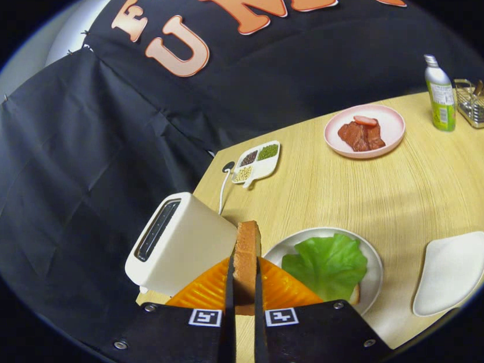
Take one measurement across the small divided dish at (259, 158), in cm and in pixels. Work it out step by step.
True size ≈ 17.6 cm
Opposite edges: (232, 177), (280, 150)
Size in the image = √((280 − 232)² + (177 − 150)²) = 55 px
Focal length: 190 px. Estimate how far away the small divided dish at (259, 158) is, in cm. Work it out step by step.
Distance from the camera = focal length × true size / size in the image = 190 × 17.6 / 55 = 60.8 cm
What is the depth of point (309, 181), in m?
0.41
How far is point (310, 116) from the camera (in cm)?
67.7
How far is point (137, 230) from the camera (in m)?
0.88
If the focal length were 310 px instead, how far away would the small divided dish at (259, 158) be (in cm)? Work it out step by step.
Distance from the camera = focal length × true size / size in the image = 310 × 17.6 / 55 = 99.2 cm
